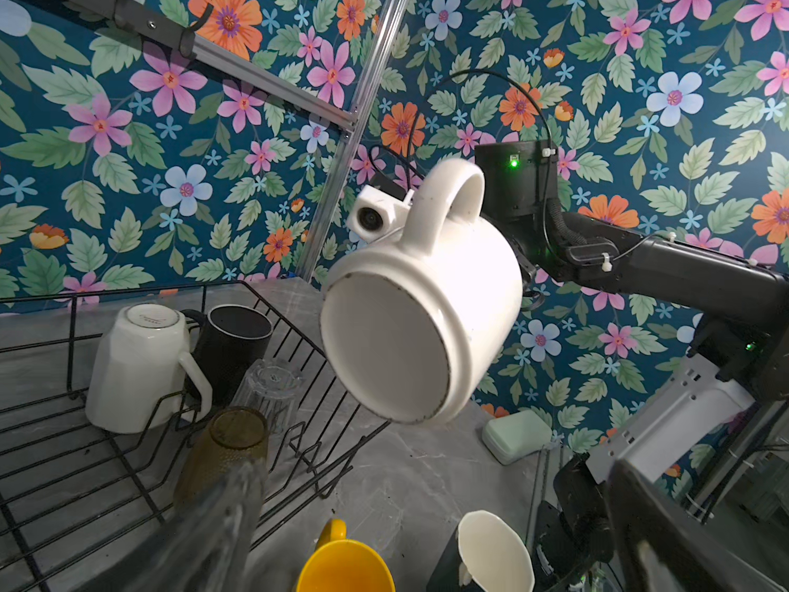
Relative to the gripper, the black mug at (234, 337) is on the left.
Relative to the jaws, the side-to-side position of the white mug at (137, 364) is 29.0 cm to the left.
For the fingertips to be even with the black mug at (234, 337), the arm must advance 29.3 cm.
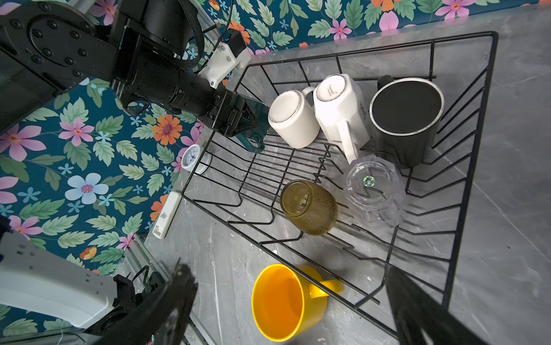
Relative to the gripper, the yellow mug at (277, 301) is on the left.
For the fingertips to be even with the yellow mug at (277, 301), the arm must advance 12.1 cm.
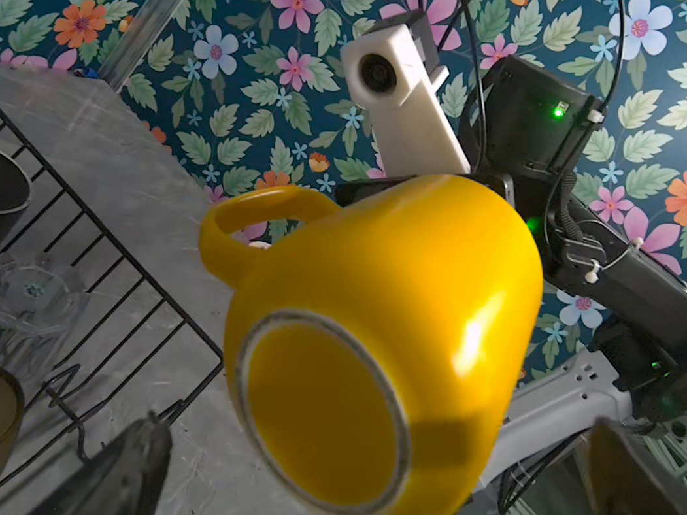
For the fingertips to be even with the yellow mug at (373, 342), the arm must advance 1.2 cm.
